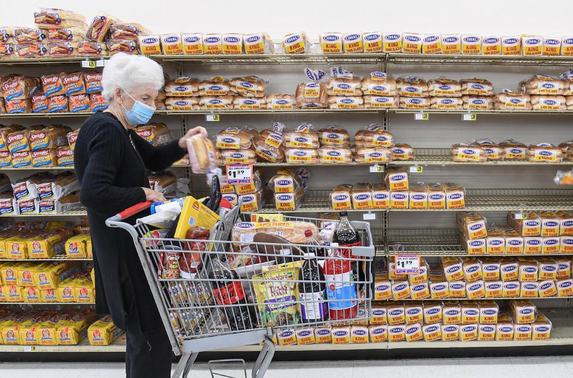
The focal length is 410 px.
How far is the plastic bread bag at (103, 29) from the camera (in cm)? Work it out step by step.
Opposite edges: (110, 15), (89, 40)
Physical size: about 23.0 cm
Size in pixels = sqrt((110 - 89)^2 + (40 - 15)^2) = 33 px
Depth = focal length * physical size / size in pixels = 410 * 23.0 / 33 = 285.8 cm
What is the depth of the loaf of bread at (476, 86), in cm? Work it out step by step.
Opposite edges: (461, 87), (493, 87)
Physical size: about 23.0 cm
Size in pixels = 493 - 461 = 32 px
Depth = focal length * physical size / size in pixels = 410 * 23.0 / 32 = 294.7 cm
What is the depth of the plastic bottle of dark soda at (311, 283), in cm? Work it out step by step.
Opposite edges: (309, 252), (314, 322)
Physical size: about 27.7 cm
Size in pixels = sqrt((314 - 309)^2 + (322 - 252)^2) = 70 px
Depth = focal length * physical size / size in pixels = 410 * 27.7 / 70 = 162.2 cm
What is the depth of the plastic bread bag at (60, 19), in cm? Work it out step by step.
Opposite edges: (33, 19), (86, 18)
Physical size: about 36.8 cm
Size in pixels = sqrt((86 - 33)^2 + (19 - 18)^2) = 53 px
Depth = focal length * physical size / size in pixels = 410 * 36.8 / 53 = 284.7 cm
